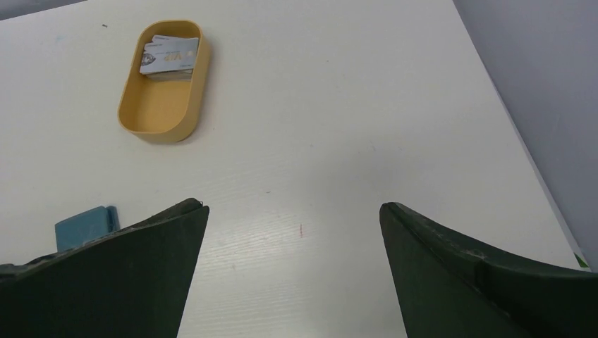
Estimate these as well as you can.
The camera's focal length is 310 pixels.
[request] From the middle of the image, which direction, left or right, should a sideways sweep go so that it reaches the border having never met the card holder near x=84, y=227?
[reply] Right.
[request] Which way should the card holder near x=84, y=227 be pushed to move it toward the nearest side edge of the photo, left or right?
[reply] Left.
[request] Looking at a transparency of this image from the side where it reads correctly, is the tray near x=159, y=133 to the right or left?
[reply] Left.
